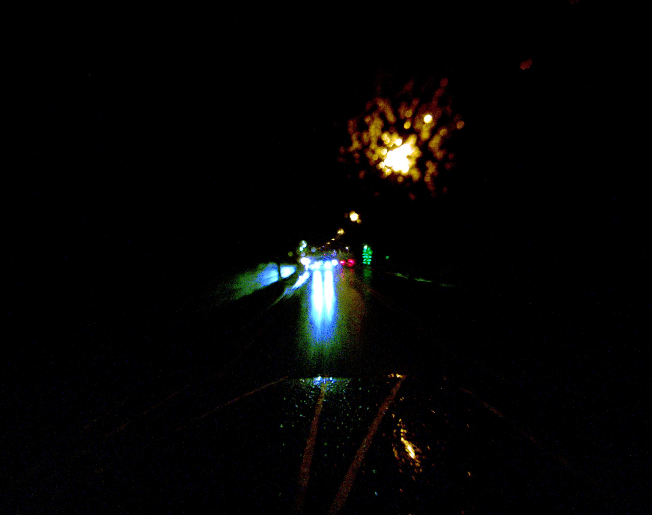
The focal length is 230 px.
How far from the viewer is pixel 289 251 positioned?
817 inches

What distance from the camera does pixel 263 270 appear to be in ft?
37.9

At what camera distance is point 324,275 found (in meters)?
29.9

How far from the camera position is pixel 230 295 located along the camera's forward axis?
293 inches

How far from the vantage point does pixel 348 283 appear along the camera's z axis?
1441 cm

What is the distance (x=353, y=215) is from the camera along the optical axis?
60.1 feet

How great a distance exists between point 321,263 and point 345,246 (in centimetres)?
2704

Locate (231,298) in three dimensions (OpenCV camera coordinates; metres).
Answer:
(-3.08, 1.25, 7.37)

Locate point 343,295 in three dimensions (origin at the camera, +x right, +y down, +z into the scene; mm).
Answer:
(715, 1518, 9823)

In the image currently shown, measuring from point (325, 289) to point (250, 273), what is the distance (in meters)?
4.17

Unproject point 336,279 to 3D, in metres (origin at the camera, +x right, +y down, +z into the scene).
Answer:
(0.67, 1.44, 17.46)

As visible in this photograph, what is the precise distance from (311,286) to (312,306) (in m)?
5.94

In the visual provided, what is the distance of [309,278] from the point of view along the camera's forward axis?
62.3 ft

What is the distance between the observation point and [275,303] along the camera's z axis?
27.1 feet

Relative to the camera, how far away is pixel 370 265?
32737 millimetres

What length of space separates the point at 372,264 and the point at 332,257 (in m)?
25.0
